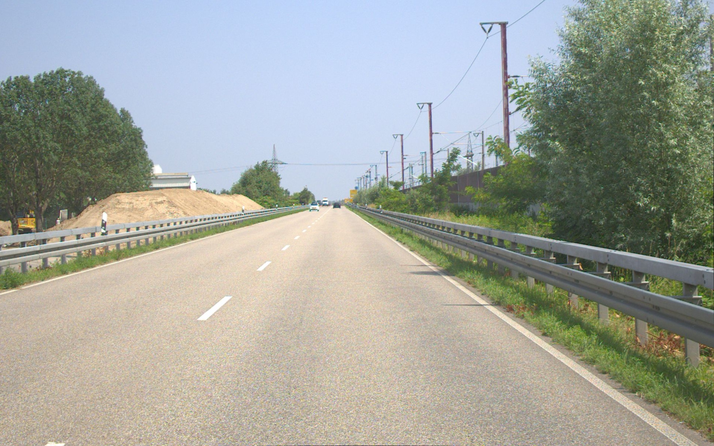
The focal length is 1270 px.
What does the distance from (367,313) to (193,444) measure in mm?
9064

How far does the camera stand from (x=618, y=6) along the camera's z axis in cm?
2546

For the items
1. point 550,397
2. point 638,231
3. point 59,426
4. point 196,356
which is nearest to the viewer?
point 59,426

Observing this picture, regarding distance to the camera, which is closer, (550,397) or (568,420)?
(568,420)

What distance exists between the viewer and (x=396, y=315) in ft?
54.4

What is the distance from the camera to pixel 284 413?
9086 mm

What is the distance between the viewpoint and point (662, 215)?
2391 cm

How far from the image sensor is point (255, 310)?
17.3 metres

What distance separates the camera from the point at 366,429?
844 cm

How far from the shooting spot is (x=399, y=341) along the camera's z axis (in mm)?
13666

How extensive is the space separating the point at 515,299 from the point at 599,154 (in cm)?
840

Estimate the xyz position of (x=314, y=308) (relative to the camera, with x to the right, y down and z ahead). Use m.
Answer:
(-0.56, 1.23, 17.57)

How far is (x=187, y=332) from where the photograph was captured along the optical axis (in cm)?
1439

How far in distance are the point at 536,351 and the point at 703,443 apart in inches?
188

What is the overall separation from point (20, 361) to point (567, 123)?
51.0 feet

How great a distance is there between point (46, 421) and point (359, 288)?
41.7 feet

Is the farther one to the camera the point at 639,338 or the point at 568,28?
the point at 568,28

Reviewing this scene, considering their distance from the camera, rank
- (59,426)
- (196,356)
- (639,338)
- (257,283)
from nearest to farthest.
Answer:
(59,426), (196,356), (639,338), (257,283)

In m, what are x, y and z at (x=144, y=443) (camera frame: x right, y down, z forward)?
(-1.29, 1.38, 7.85)

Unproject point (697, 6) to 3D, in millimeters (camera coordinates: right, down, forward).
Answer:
(6346, -3890, 23568)

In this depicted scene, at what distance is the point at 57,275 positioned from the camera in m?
25.2

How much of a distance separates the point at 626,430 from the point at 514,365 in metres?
3.31
